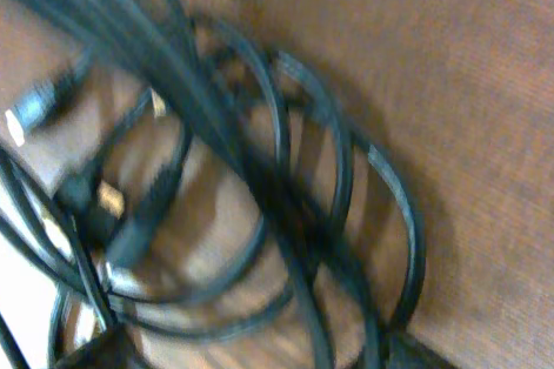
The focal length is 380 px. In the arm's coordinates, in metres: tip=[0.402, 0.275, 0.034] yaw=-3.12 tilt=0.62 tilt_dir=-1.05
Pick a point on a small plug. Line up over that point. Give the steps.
Small plug: at (44, 101)
Where the gripper would land: (299, 314)
Error right in the picture ≈ -0.121 m
Error up in the picture ≈ 0.091 m
Picture right, in the arm's axes = (cos(yaw), sin(yaw)) = (cos(-3.12), sin(-3.12)) = (-1.000, -0.022)
Picture up, in the arm's axes = (-sin(yaw), cos(yaw)) = (0.022, -1.000)
Move = error right · picture right + error up · picture up = -0.121 · (-1.000, -0.022) + 0.091 · (0.022, -1.000) = (0.123, -0.088) m
New position = tip + move = (0.402, 0.275) + (0.123, -0.088) = (0.525, 0.187) m
Length of the move = √(0.123² + (-0.088)²) = 0.151 m
Lined up already (within 0.02 m)? 0.151 ≥ 0.02, so no
